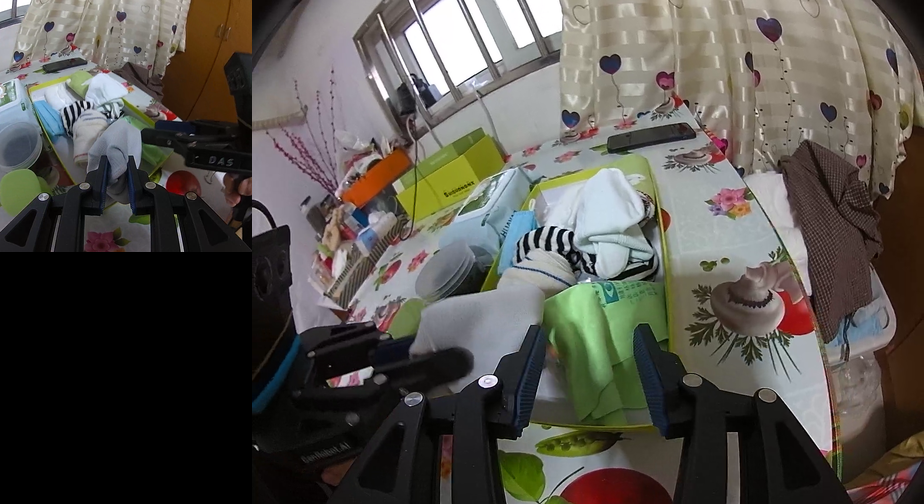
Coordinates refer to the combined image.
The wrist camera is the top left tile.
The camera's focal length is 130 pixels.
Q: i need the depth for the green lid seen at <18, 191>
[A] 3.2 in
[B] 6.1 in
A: A
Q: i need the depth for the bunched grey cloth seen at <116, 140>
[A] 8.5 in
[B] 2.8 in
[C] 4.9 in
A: C
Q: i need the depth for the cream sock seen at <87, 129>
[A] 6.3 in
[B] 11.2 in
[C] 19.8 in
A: A
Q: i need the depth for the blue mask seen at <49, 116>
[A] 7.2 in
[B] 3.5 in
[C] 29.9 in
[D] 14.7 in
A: A
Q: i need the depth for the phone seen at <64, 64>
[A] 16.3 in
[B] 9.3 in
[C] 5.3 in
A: A
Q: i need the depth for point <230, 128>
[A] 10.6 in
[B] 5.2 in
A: B
